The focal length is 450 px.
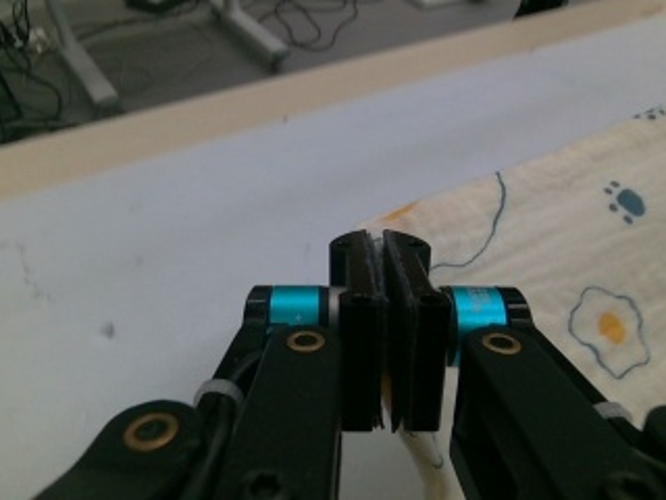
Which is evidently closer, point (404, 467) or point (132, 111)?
point (404, 467)

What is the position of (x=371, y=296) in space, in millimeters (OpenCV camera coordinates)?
(7, 8, 81)

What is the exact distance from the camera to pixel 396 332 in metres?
0.083

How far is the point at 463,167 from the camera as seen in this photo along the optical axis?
23.9 cm

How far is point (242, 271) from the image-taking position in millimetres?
188

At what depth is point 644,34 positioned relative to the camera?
364mm

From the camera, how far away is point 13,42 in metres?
1.552

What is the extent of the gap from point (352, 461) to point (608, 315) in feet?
0.352

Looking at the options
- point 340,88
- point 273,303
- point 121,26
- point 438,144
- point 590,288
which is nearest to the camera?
point 273,303

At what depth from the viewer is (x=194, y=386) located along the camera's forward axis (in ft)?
0.508

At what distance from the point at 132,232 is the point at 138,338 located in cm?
5.5

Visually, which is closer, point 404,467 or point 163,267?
point 404,467

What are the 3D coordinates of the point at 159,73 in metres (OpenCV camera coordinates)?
(-0.579, -0.586, 1.497)

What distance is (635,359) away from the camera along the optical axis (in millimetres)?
158

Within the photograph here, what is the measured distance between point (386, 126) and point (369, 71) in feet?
0.213

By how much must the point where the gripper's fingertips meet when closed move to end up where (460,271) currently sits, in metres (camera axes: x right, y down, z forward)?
(0.034, 0.000, 0.040)

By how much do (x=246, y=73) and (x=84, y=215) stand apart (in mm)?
1455

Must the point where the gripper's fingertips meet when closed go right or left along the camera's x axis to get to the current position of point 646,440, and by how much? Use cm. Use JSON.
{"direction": "right", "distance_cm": 3.0}

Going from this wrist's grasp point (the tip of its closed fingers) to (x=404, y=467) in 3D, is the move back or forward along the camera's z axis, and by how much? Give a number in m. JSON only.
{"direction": "forward", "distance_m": 0.028}

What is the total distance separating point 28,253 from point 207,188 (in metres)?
0.080

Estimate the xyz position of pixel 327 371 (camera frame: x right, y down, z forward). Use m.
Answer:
(-0.001, 0.018, 0.066)

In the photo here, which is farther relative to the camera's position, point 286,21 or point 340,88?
point 286,21

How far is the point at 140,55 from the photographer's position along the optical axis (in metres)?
1.568

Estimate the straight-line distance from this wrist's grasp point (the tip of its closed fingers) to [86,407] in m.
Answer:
0.107

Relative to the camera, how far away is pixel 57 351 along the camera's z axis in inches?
6.32

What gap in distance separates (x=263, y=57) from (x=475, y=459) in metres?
1.671

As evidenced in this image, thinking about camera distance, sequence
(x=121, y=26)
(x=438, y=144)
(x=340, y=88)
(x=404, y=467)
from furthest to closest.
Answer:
(x=121, y=26) → (x=340, y=88) → (x=438, y=144) → (x=404, y=467)
